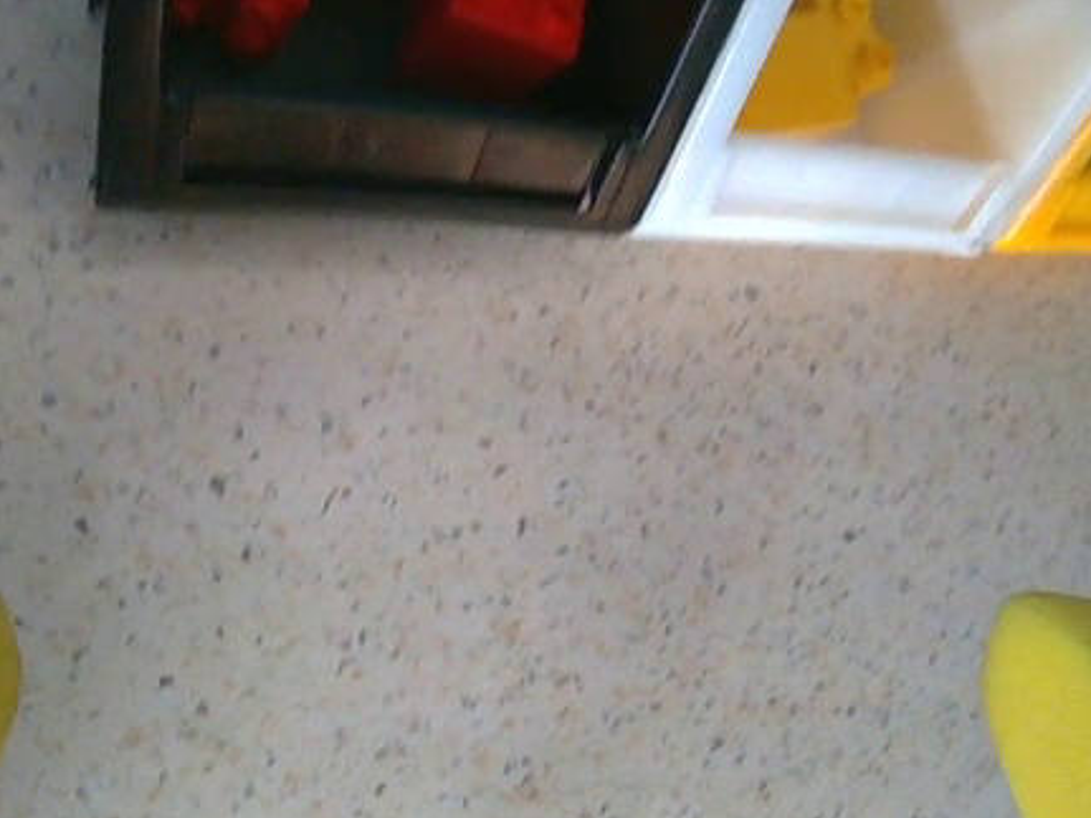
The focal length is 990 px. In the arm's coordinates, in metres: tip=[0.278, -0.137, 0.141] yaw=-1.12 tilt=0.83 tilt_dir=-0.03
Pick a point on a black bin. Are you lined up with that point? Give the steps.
Black bin: pixel (360, 158)
Going straight down, the gripper lands at: (222, 576)
Error right in the image: about 0.014 m
Error up in the image: about 0.081 m
Image right, in the arm's axes = (cos(yaw), sin(yaw)) = (cos(-1.12), sin(-1.12)) = (0.436, -0.900)
Image up, in the arm's axes = (-sin(yaw), cos(yaw)) = (0.900, 0.436)
Move = error right * image right + error up * image up = 0.014 * (0.436, -0.900) + 0.081 * (0.900, 0.436) = (0.079, 0.023) m
Goal = tip + move = (0.278, -0.137) + (0.079, 0.023) = (0.357, -0.114) m
Length of the move = sqrt(0.079^2 + 0.023^2) = 0.082 m
Lined up (within 0.02 m)? 0.082 >= 0.02, so no
